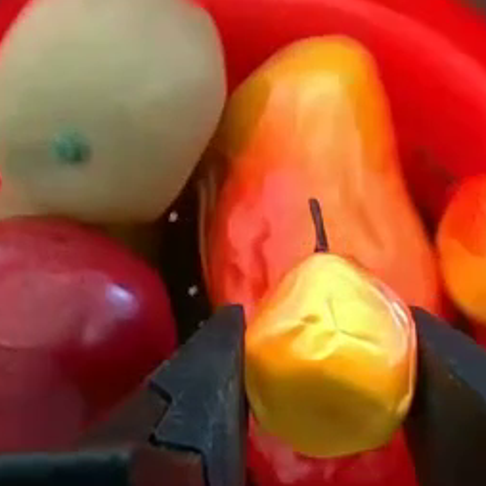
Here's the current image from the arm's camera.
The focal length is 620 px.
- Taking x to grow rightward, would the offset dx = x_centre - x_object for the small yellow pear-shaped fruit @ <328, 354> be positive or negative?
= negative
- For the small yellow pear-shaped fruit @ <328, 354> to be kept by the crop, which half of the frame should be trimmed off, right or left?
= left
